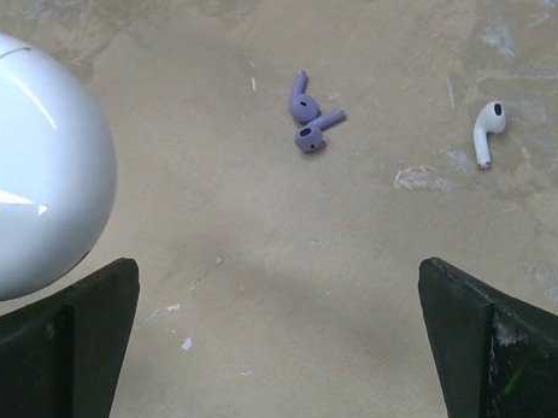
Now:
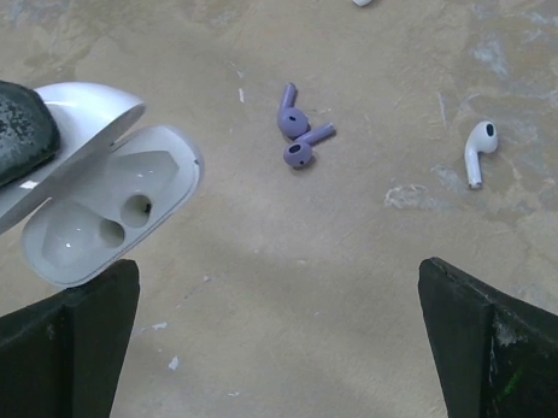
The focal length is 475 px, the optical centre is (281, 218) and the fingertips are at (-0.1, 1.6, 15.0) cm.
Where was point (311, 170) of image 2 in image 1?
[321, 154]
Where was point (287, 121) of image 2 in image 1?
[298, 106]
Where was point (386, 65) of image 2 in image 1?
[395, 52]
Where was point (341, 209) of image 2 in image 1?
[352, 190]
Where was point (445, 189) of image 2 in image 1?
[454, 170]
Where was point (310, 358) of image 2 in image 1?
[320, 337]
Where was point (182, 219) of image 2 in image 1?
[195, 204]
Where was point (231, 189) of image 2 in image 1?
[244, 174]
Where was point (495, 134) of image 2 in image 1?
[503, 114]
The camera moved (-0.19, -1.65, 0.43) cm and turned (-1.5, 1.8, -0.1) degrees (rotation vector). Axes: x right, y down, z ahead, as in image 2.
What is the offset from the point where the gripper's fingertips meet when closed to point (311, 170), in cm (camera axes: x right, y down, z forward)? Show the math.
Match in image 1: (321, 154)
Lens distortion: small
With the camera's turn undone = (321, 154) rotated by (1.5, -1.8, 0.1) degrees = (306, 141)
Shift in y = 141 − 170 = -29 px
Pixels from centre = 141 − 218 = -77 px
Depth = (focal length × move down − pixels from centre × move ahead) ÷ shift = (475 × (-1.65) − (-77) × 0.43) ÷ (-29) = (-783.75 − (-33.11)) ÷ (-29) = -750.64 ÷ (-29) = 25.9 cm
Right of the camera = (x − centre x) × depth ÷ focal length = (311 − 281) × 25.9 ÷ 475 = 1.6 cm
Down from the camera = (y − centre y) × depth ÷ focal length = (170 − 218) × 25.9 ÷ 475 = -2.6 cm
From the fingertips = (right, down, depth) − fingertips = (1.6, -2.6, 25.9) − (-0.1, 1.6, 15.0) = (1.7, -4.2, 10.9) cm
Would closing now pinch that exact spot? no
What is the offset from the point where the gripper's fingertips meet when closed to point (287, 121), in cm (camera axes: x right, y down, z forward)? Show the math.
Match in image 1: (298, 106)
Lens distortion: small
With the camera's turn undone = (298, 106) rotated by (1.5, -1.8, 0.1) degrees = (283, 93)
Shift in y = 93 − 121 = -28 px
Pixels from centre = 93 − 218 = -125 px
Depth = (focal length × move down − pixels from centre × move ahead) ÷ shift = (475 × (-1.65) − (-125) × 0.43) ÷ (-28) = (-783.75 − (-53.75)) ÷ (-28) = -730 ÷ (-28) = 26.1 cm
Right of the camera = (x − centre x) × depth ÷ focal length = (287 − 281) × 26.1 ÷ 475 = 0.3 cm
Down from the camera = (y − centre y) × depth ÷ focal length = (121 − 218) × 26.1 ÷ 475 = -5.3 cm
From the fingertips = (right, down, depth) − fingertips = (0.3, -5.3, 26.1) − (-0.1, 1.6, 15.0) = (0.4, -6.9, 11.1) cm
Would closing now pinch that exact spot? no
